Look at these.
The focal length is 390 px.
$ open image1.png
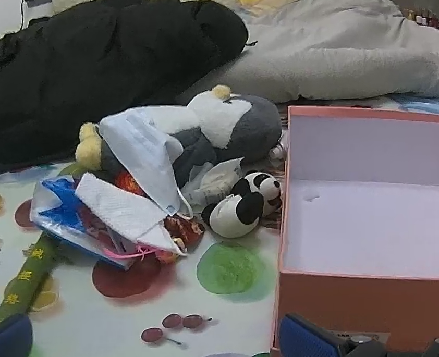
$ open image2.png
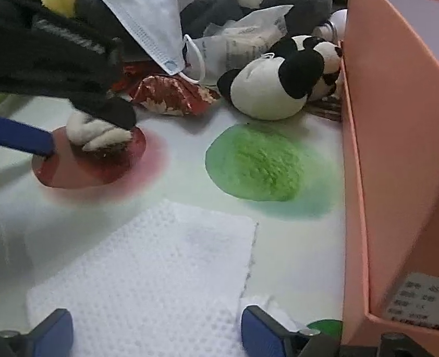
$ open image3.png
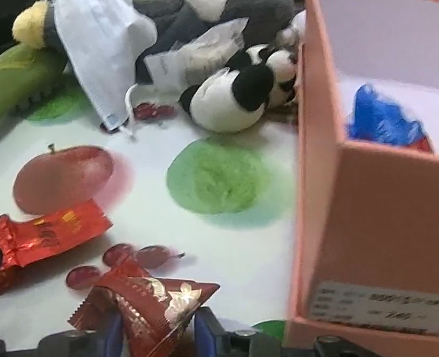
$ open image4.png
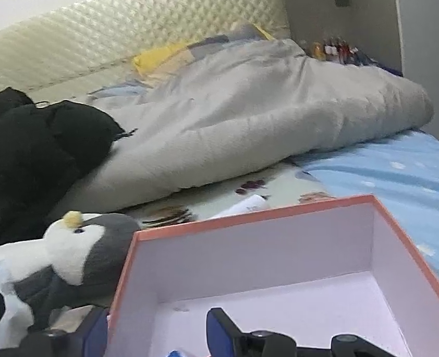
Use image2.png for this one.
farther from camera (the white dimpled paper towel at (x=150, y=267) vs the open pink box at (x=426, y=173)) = white dimpled paper towel
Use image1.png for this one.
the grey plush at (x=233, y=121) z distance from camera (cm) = 57.2
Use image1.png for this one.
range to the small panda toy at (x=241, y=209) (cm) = 45.3
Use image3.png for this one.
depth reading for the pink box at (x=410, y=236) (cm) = 11.4
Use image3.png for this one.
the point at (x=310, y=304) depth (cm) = 14.7
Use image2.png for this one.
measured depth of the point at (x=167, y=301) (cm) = 17.3
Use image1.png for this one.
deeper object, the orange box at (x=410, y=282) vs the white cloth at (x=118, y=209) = white cloth
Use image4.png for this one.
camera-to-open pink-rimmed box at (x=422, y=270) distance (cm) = 32.5
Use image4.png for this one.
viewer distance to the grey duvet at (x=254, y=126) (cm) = 75.8
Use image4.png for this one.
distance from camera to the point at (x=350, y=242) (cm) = 47.4
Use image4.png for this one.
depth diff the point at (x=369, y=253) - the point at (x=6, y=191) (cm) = -12.0
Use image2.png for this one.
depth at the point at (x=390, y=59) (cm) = 17.2
